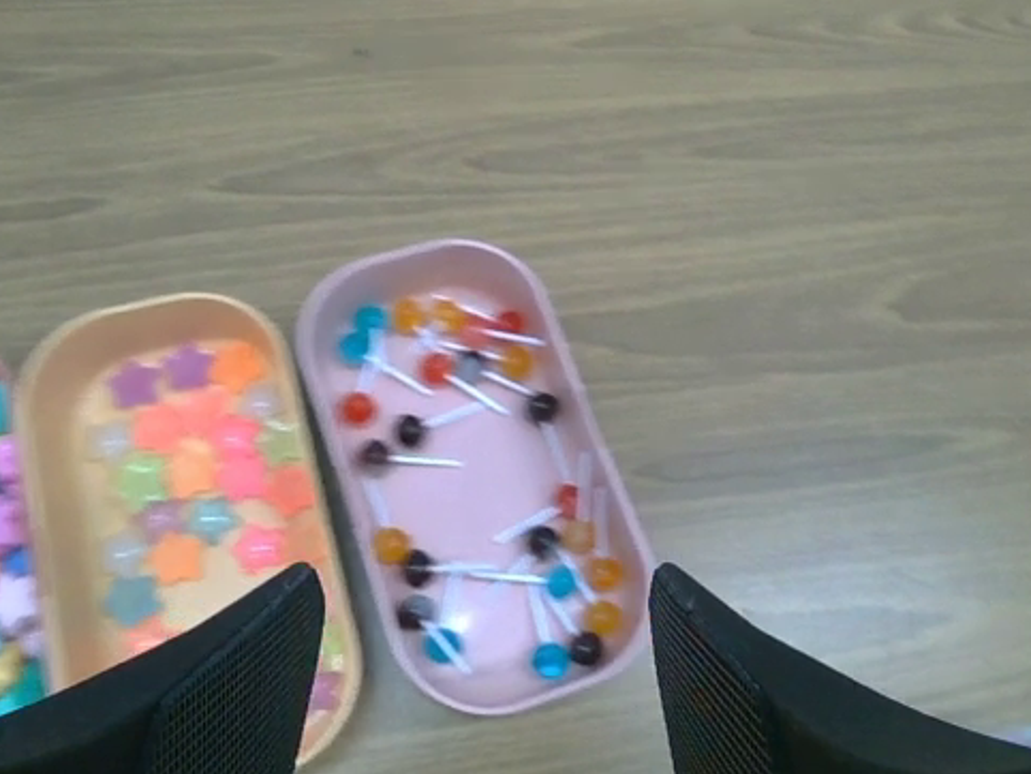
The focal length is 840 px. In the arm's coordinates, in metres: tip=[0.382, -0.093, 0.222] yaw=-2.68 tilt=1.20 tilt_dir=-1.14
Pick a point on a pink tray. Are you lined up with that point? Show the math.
Pink tray: at (456, 509)
Going straight down, the gripper lands at: (454, 680)
Error right in the picture ~ -0.001 m
Error up in the picture ~ 0.071 m
Picture right, in the arm's axes = (cos(yaw), sin(yaw)) = (cos(-2.68), sin(-2.68)) = (-0.895, -0.445)
Picture up, in the arm's axes = (-sin(yaw), cos(yaw)) = (0.445, -0.895)
Move = error right * picture right + error up * picture up = -0.001 * (-0.895, -0.445) + 0.071 * (0.445, -0.895) = (0.032, -0.063) m
Target = tip + move = (0.382, -0.093) + (0.032, -0.063) = (0.414, -0.156) m
Length of the move = sqrt(0.032**2 + (-0.063)**2) = 0.071 m
Lined up (within 0.02 m)? 0.071 >= 0.02, so no
